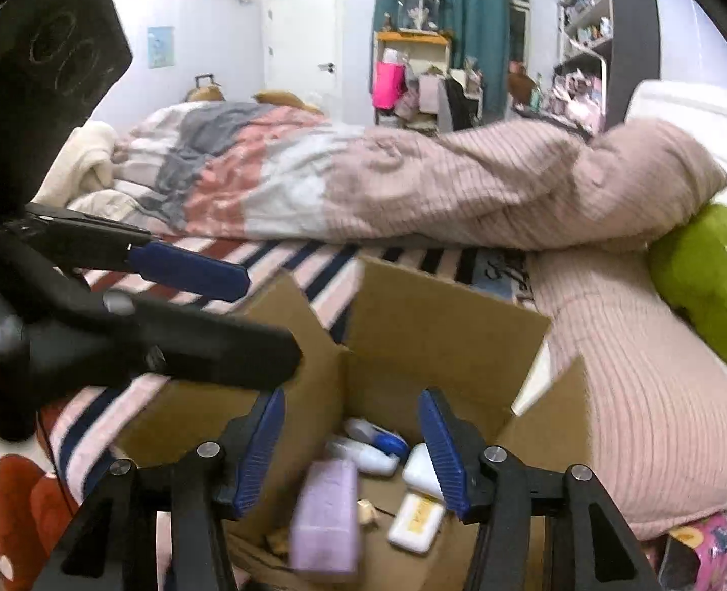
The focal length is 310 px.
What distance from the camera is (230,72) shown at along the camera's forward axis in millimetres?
2268

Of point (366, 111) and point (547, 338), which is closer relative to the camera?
point (547, 338)

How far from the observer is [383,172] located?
490 mm

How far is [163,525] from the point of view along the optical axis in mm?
176

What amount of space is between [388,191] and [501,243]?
0.210 meters

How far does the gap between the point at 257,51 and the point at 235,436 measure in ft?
12.227

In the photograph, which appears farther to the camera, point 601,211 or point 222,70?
point 222,70

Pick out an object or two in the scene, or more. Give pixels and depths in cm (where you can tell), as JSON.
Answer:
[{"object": "lilac block", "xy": [326, 517], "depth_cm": 16.5}, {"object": "pink ribbed duvet", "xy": [450, 186], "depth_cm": 43.5}, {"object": "open cardboard box", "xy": [455, 322], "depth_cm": 18.8}, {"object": "pink pillow", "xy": [652, 373]}]

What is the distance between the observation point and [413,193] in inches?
17.77

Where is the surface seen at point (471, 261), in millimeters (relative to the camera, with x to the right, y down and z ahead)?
(195, -63, 536)

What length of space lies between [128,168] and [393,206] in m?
0.708

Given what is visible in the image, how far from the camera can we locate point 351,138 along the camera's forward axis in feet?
1.978

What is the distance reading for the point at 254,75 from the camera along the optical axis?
2554 mm

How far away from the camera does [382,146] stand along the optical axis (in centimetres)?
57.4

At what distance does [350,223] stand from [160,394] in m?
0.425

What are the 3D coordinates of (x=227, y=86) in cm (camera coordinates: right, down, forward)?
(-127.5, -206.4, 231.6)

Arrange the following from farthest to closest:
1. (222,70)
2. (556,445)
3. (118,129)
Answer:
(222,70) → (118,129) → (556,445)

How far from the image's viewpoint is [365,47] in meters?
2.259
